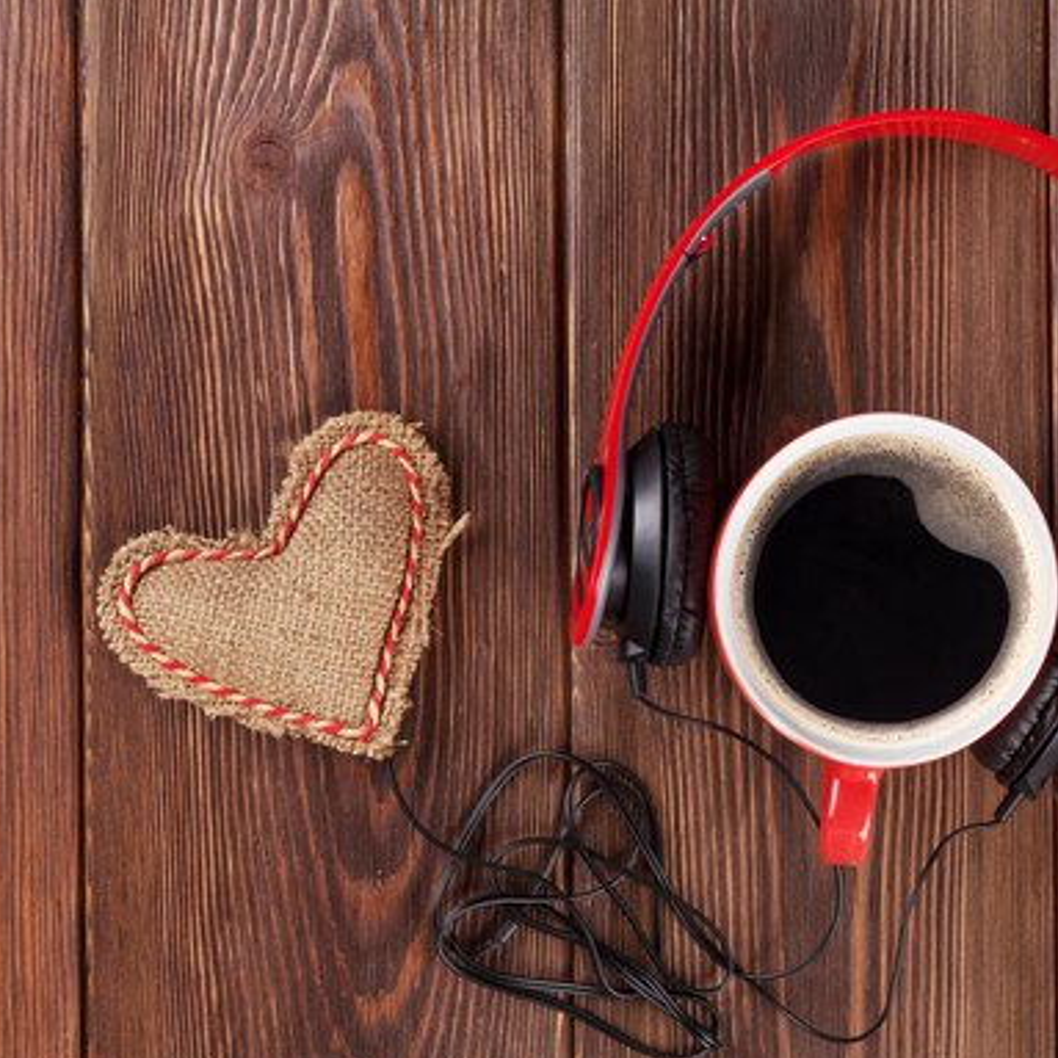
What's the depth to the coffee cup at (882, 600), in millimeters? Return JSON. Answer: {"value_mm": 477}
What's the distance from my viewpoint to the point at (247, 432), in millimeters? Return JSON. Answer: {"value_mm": 529}
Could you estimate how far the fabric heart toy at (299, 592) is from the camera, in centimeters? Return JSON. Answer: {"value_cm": 51.7}
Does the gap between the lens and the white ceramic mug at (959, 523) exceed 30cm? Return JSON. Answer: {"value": true}
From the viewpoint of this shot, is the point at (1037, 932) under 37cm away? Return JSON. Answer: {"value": false}
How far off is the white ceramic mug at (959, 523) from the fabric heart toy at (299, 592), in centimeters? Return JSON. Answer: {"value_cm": 18.0}
